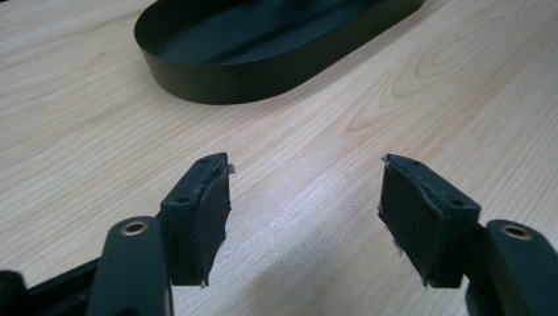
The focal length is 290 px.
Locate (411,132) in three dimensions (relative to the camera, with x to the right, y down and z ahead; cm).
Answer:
(7.8, -1.5, 16.9)

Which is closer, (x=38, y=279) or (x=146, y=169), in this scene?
(x=38, y=279)

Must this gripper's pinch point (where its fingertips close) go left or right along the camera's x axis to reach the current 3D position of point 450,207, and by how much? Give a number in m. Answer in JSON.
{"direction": "right", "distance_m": 0.031}

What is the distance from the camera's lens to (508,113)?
172 mm

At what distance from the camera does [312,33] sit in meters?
0.249

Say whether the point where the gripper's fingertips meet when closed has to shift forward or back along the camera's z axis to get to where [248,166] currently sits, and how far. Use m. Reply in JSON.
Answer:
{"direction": "forward", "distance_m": 0.048}

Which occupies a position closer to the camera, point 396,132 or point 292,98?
point 396,132

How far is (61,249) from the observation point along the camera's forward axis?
0.138 meters

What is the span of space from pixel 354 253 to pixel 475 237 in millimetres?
64

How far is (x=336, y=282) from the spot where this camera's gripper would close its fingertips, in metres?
0.047

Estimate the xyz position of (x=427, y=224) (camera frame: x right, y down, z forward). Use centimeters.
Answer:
(3.9, 1.7, 7.4)

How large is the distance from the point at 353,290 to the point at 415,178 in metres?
0.060

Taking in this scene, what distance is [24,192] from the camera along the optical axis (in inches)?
6.37

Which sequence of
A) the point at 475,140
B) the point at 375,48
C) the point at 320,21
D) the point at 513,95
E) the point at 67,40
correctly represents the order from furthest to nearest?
the point at 67,40, the point at 320,21, the point at 375,48, the point at 513,95, the point at 475,140

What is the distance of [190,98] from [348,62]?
121mm

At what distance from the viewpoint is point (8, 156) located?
18.2cm

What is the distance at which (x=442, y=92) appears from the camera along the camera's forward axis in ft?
0.619

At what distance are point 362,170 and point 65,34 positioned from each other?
329mm

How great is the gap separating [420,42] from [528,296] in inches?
9.03

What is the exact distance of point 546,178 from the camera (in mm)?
142

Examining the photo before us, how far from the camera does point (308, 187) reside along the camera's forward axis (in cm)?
15.0

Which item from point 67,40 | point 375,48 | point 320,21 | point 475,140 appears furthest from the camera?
point 67,40

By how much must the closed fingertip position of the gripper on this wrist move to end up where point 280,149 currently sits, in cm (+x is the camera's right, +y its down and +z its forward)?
(-0.9, -1.3, 5.4)

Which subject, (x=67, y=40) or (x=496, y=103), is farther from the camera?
(x=67, y=40)

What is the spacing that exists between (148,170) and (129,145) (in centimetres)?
2.8

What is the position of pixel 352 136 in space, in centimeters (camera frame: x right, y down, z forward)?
(4.3, -1.3, 17.0)

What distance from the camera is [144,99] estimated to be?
0.688 ft
